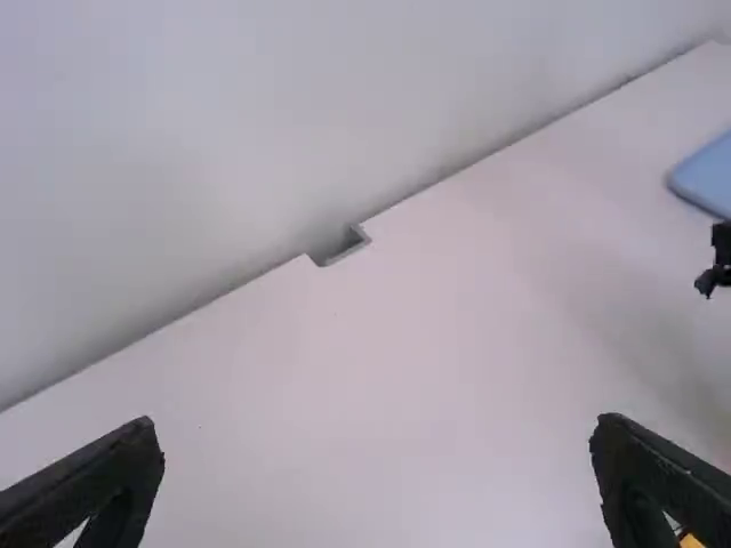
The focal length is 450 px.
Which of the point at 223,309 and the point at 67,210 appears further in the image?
the point at 223,309

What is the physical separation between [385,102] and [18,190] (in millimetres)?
312

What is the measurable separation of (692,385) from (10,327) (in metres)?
0.559

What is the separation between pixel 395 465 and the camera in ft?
1.091

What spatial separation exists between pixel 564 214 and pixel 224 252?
0.371 meters

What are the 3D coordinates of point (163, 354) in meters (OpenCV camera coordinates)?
(-0.191, 0.069, 0.401)

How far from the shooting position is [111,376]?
38.8 centimetres

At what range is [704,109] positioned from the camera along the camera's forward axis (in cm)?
63.1

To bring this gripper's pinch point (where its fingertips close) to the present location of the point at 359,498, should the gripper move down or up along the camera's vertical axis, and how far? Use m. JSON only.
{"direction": "down", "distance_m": 0.124}

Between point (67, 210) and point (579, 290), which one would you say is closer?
point (67, 210)

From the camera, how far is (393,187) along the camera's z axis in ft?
1.738

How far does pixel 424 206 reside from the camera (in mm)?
518

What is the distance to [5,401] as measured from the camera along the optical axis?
1.282ft

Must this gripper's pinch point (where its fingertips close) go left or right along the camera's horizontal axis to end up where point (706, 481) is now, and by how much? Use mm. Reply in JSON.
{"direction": "right", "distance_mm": 48}

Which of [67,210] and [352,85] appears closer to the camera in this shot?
[67,210]

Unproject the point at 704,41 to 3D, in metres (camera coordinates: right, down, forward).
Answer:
(0.576, -0.415, 0.776)

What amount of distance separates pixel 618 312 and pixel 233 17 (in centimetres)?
40.6

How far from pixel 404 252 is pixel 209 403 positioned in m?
0.237

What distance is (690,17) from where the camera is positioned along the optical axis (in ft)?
2.294

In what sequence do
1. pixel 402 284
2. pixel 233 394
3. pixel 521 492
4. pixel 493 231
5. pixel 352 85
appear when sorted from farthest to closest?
pixel 493 231, pixel 402 284, pixel 352 85, pixel 233 394, pixel 521 492

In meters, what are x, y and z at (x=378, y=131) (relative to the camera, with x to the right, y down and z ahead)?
(0.003, -0.152, 0.462)

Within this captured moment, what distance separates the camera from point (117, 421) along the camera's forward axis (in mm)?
360

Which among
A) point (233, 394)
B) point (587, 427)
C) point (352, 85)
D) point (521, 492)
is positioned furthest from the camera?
point (352, 85)

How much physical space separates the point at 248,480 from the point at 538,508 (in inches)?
8.26

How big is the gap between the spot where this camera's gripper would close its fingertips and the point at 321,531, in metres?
0.256

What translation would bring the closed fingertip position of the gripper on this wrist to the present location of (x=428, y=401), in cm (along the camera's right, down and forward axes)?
(4.3, 6.6, 27.0)

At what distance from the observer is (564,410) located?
0.355 m
